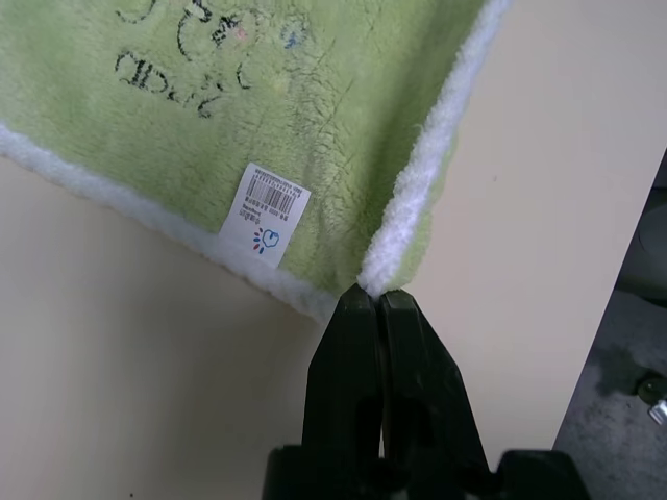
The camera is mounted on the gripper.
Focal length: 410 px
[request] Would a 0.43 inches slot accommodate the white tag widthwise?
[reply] No.
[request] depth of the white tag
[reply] Roughly 6.0 inches.
